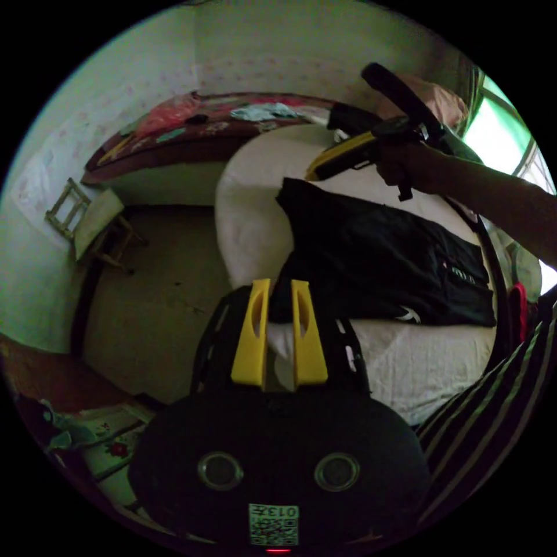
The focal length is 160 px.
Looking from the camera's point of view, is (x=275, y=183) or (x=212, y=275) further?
(x=212, y=275)

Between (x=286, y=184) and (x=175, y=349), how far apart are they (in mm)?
1214

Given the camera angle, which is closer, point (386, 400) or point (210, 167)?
point (386, 400)

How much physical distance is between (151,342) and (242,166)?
130.8cm

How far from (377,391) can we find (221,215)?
1.401 feet

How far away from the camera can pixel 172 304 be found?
3.549 ft

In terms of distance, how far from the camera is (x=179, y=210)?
134.8cm

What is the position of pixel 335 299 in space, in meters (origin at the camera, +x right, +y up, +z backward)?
(0.085, -0.025, -0.243)

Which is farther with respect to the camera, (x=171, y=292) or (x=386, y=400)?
(x=171, y=292)

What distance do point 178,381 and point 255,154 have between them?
1338 mm

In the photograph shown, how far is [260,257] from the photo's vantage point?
0.270m

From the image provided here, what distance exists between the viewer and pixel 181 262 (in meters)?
1.202

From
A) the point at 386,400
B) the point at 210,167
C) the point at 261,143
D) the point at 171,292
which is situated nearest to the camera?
the point at 386,400

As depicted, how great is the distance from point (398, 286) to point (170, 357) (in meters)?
1.327

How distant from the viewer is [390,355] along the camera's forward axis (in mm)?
222

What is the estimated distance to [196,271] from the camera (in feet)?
3.894

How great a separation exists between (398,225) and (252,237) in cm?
33.1

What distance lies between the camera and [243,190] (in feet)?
1.075

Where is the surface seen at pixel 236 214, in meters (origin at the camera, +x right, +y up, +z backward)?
(-0.088, 0.135, -0.300)

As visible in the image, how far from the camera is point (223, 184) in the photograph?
332mm

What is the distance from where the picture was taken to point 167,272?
1.164 metres

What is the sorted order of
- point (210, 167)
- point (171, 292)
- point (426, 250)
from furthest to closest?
point (171, 292) > point (210, 167) > point (426, 250)

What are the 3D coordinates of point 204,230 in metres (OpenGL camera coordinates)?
(-0.672, 0.459, -1.306)
